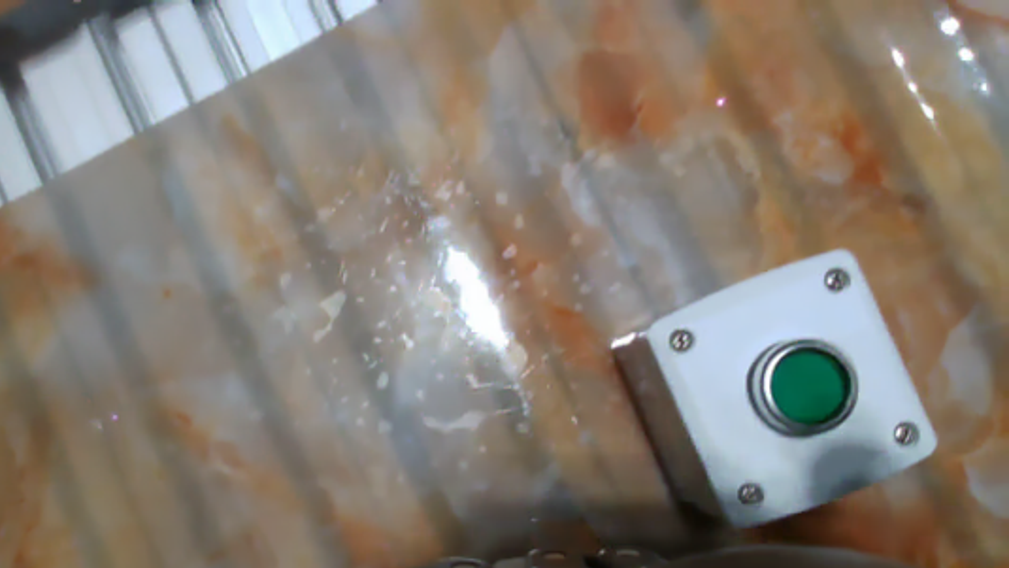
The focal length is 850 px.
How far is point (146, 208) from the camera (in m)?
0.36
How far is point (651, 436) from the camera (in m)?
0.34
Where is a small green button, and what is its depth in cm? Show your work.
Location: (810, 380)
Edges: (782, 358), (838, 414)
Span in the image = sqrt((838 - 782)**2 + (414 - 358)**2) = 79 px
True span ~ 2.5 cm
Depth = focal length * true span / span in the image = 850 * 2.5 / 79 = 26.9 cm
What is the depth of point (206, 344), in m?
0.36
